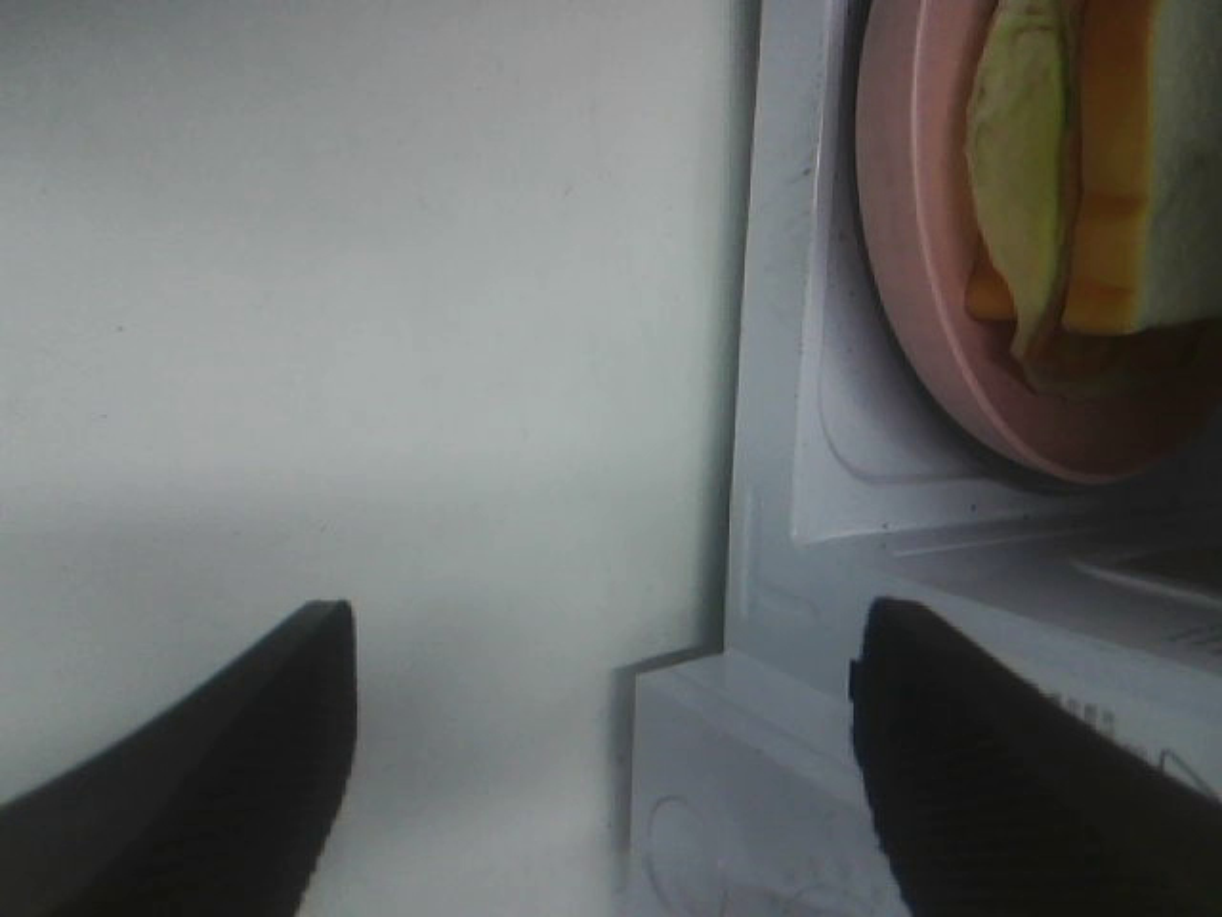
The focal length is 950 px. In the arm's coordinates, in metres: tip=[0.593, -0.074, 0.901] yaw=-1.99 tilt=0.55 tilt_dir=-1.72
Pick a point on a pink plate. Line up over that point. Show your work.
Pink plate: at (905, 115)
Where the gripper would land: (294, 424)
Error right in the image ≈ 0.126 m
Error up in the image ≈ 0.079 m
Image right, in the arm's axes = (cos(yaw), sin(yaw)) = (cos(-1.99), sin(-1.99)) = (-0.407, -0.913)
Image up, in the arm's axes = (-sin(yaw), cos(yaw)) = (0.913, -0.407)
Move = error right × image right + error up × image up = 0.126 × (-0.407, -0.913) + 0.079 × (0.913, -0.407) = (0.021, -0.147) m
Target = tip + move = (0.593, -0.074) + (0.021, -0.147) = (0.614, -0.221) m
Length of the move = √(0.021² + (-0.147)²) = 0.148 m
Lined up before moving (within 0.02 m)? 0.148 ≥ 0.02, so no
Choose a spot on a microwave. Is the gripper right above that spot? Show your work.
Microwave: at (867, 501)
Where the gripper would land: (294, 424)
Error right in the image ≈ 0.158 m
Error up in the image ≈ -0.030 m
Image right, in the arm's axes = (cos(yaw), sin(yaw)) = (cos(-1.99), sin(-1.99)) = (-0.407, -0.913)
Image up, in the arm's axes = (-sin(yaw), cos(yaw)) = (0.913, -0.407)
Move = error right × image right + error up × image up = 0.158 × (-0.407, -0.913) + (-0.030) × (0.913, -0.407) = (-0.092, -0.132) m
Target = tip + move = (0.593, -0.074) + (-0.092, -0.132) = (0.501, -0.206) m
Length of the move = √((-0.092)² + (-0.132)²) = 0.161 m
Lined up (within 0.02 m)? 0.161 ≥ 0.02, so no
